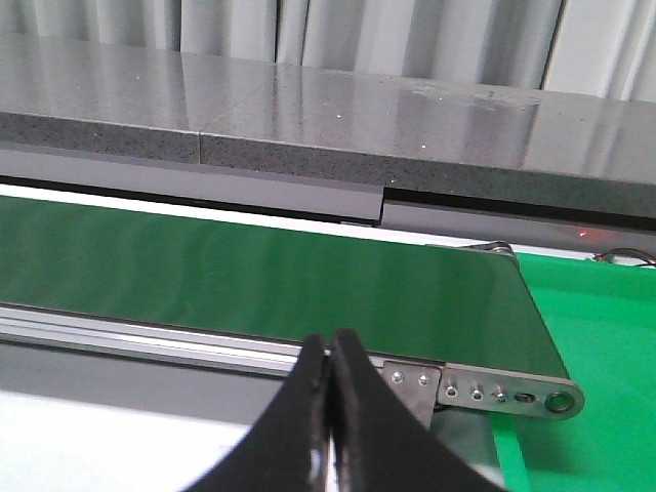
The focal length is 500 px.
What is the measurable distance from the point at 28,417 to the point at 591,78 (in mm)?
1125

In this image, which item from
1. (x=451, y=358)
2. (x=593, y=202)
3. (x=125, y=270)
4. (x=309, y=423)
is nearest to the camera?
(x=309, y=423)

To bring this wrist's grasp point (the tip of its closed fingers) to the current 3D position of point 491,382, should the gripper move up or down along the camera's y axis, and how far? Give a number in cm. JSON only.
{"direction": "down", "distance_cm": 5.3}

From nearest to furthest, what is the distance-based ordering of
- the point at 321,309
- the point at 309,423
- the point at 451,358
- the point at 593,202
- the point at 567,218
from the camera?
1. the point at 309,423
2. the point at 451,358
3. the point at 321,309
4. the point at 593,202
5. the point at 567,218

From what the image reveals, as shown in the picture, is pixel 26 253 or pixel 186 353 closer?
pixel 186 353

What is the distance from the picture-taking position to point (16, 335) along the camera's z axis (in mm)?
316

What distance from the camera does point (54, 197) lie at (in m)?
0.616

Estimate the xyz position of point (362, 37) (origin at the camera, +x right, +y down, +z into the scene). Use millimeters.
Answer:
(84, -442, 1141)

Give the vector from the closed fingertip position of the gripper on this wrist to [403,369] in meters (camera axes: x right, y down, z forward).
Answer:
(0.043, 0.047, 0.178)

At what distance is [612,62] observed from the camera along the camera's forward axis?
1.021m

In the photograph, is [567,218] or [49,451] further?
[567,218]

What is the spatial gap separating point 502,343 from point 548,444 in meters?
0.080

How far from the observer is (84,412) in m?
0.327

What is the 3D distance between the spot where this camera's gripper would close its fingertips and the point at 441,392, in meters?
0.199

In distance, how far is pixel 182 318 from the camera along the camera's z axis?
0.311 meters

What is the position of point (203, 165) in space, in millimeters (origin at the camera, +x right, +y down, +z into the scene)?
(-144, -81, 598)

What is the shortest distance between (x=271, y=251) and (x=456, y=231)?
297mm

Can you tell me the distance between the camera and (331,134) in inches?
24.42

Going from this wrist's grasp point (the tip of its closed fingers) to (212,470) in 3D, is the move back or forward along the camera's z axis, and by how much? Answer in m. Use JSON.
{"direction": "back", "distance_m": 0.051}

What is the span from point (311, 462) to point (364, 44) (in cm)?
117.5

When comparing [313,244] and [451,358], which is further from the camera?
[313,244]

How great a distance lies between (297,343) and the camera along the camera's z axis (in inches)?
11.77

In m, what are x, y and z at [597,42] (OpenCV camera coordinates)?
(0.545, -0.383, 1.020)

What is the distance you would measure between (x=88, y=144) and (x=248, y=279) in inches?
14.02

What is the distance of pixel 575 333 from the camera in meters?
0.446

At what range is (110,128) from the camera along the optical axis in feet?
1.924
